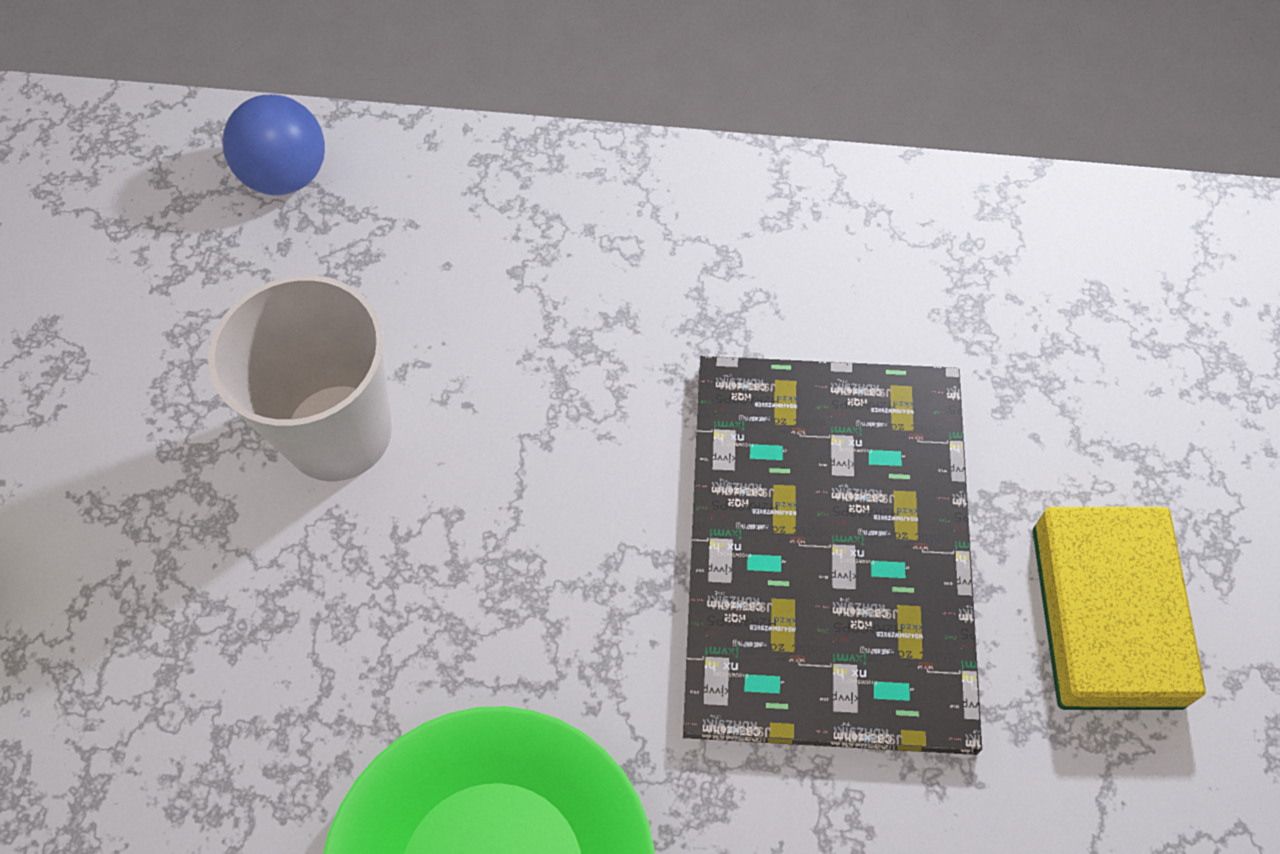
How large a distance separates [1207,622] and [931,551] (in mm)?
139

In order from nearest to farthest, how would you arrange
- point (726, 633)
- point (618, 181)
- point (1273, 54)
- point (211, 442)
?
1. point (726, 633)
2. point (211, 442)
3. point (618, 181)
4. point (1273, 54)

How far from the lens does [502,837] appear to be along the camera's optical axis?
1.921ft

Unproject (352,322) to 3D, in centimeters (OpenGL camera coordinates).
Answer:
(-14.3, 5.2, -63.9)

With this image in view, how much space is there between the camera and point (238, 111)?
28.20 inches

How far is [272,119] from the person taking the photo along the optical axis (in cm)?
71.0

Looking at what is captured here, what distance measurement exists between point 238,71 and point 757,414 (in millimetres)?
1430

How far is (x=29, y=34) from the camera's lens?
1.885 m

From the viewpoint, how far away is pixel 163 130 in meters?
0.778

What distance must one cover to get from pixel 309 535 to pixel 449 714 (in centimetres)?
12.8

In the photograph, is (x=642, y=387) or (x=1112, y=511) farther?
(x=642, y=387)

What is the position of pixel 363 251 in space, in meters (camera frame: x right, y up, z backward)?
(-0.159, 0.101, -0.737)

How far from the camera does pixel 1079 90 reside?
5.943 feet

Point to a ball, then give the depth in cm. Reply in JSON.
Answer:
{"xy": [273, 144], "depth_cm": 70.9}

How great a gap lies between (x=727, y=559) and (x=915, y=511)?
99 mm

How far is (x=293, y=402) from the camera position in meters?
0.682

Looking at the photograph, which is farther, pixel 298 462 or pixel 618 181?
pixel 618 181

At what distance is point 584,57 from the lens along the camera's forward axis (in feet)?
6.072

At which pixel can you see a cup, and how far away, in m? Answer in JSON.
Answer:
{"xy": [307, 373], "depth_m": 0.677}
